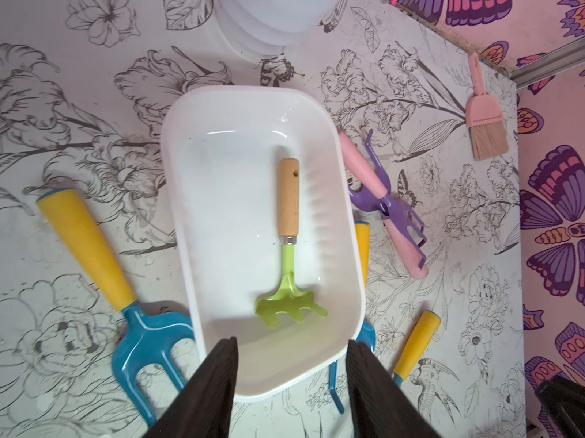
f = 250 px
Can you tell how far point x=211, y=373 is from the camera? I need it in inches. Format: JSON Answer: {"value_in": 2.9}
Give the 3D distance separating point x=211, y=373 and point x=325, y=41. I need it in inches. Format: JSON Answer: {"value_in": 14.6}
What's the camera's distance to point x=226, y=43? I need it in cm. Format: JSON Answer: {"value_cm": 26.8}
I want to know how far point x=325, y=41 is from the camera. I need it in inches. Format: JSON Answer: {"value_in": 12.8}
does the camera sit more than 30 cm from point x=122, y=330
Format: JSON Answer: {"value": false}
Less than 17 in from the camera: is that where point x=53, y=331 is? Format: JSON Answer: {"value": true}
